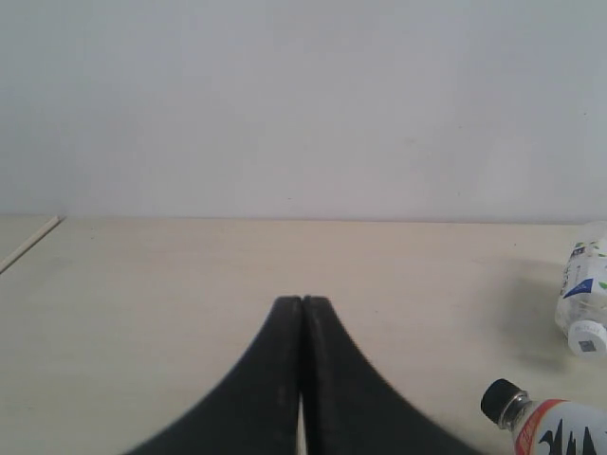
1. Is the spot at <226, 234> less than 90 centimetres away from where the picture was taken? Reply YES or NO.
YES
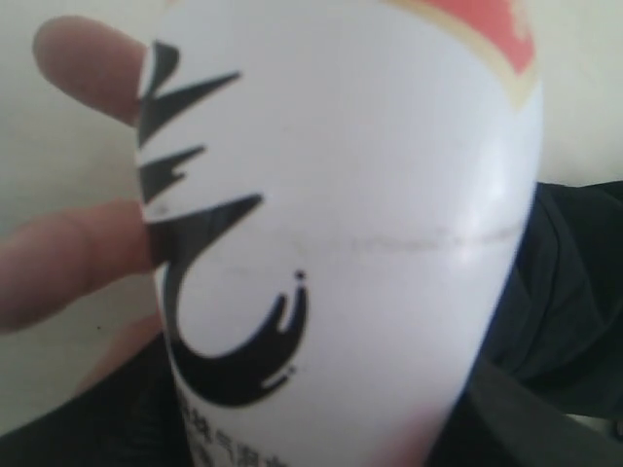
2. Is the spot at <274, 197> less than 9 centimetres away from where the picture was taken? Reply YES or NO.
YES
